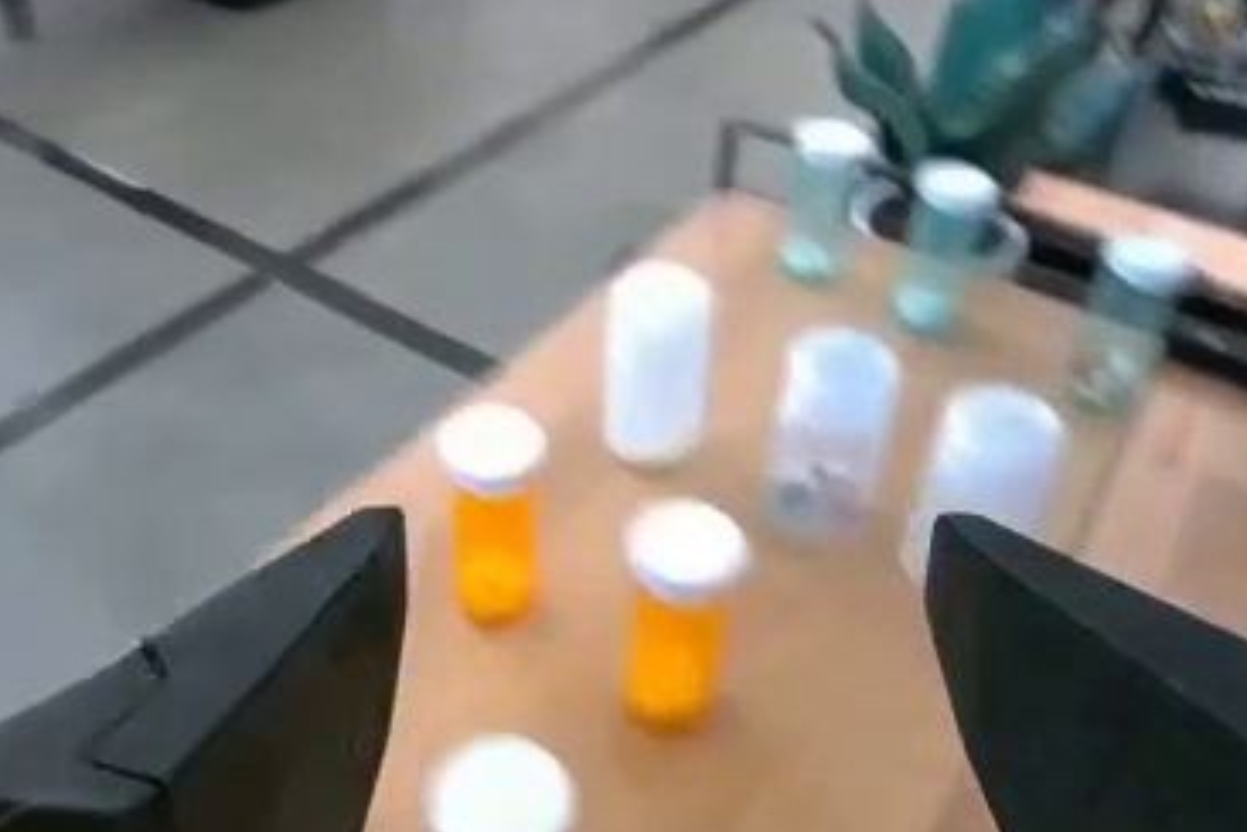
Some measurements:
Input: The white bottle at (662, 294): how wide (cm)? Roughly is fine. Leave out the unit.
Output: 3
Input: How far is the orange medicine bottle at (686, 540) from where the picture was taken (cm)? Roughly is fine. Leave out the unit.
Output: 26
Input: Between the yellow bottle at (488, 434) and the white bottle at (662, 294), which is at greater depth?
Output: white bottle
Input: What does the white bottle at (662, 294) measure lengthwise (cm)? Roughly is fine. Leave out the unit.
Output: 7
